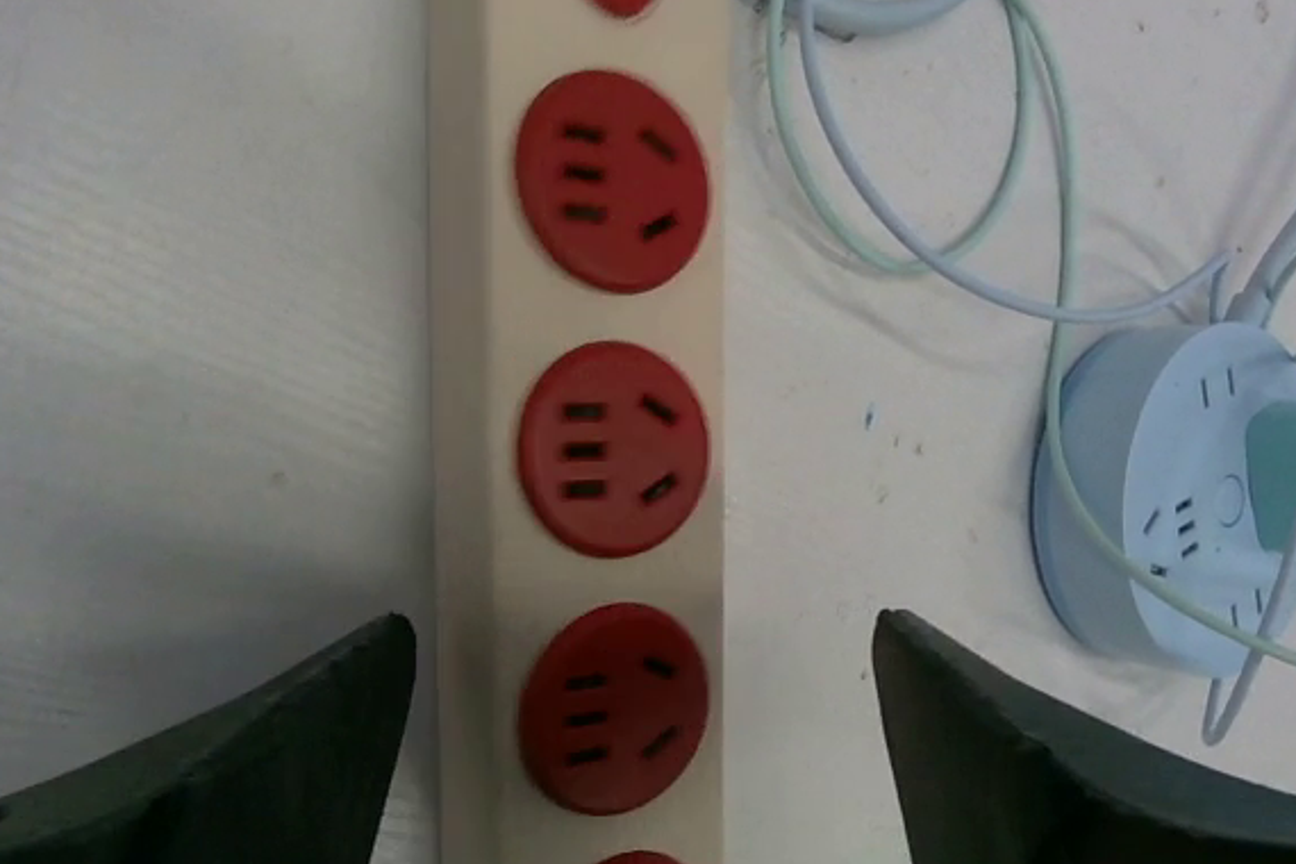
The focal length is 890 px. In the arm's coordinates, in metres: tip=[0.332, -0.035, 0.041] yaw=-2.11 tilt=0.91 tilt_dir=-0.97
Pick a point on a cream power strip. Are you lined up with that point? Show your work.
Cream power strip: at (578, 267)
Where the gripper would land if lowered vertically: (638, 621)
Offset right in the picture ≈ -0.011 m
Offset up in the picture ≈ 0.059 m
Picture right, in the arm's axes = (cos(yaw), sin(yaw)) = (cos(-2.11), sin(-2.11)) = (-0.513, -0.858)
Picture up, in the arm's axes = (-sin(yaw), cos(yaw)) = (0.858, -0.513)
Move = offset right × picture right + offset up × picture up = -0.011 × (-0.513, -0.858) + 0.059 × (0.858, -0.513) = (0.056, -0.021) m
New position = tip + move = (0.332, -0.035) + (0.056, -0.021) = (0.388, -0.056) m
Distance to move = √(0.056² + (-0.021)²) = 0.060 m
Lined up (within 0.02 m)? 0.060 ≥ 0.02, so no
